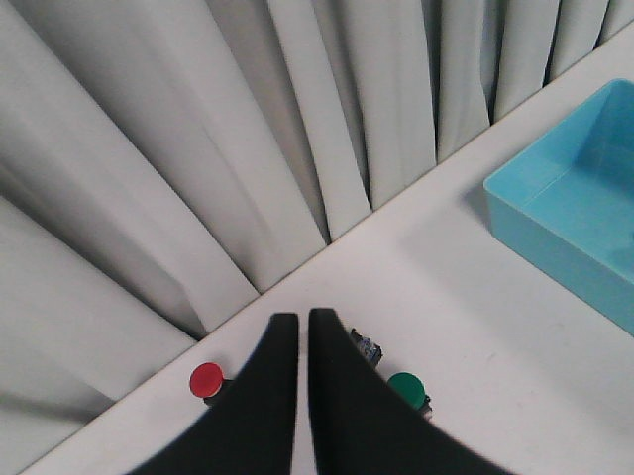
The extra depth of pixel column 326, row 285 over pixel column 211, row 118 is 228 mm.
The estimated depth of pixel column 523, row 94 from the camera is 754 mm.
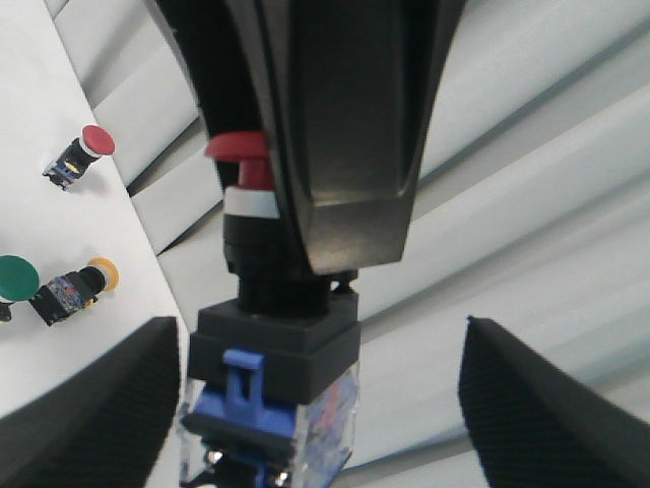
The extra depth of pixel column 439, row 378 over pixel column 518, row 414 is 381 mm.
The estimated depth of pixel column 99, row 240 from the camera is 588 mm.
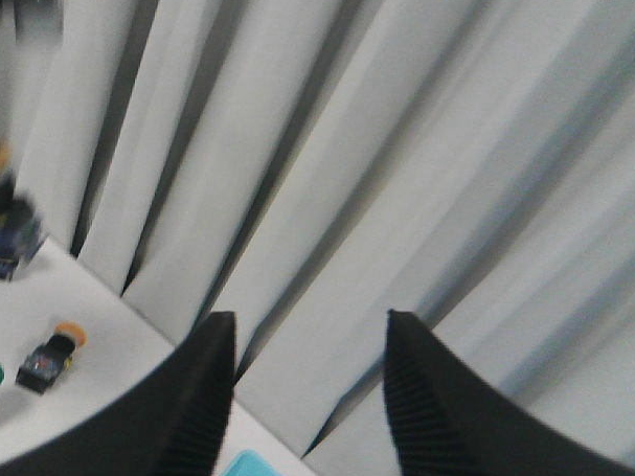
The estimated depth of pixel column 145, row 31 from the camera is 605 mm.
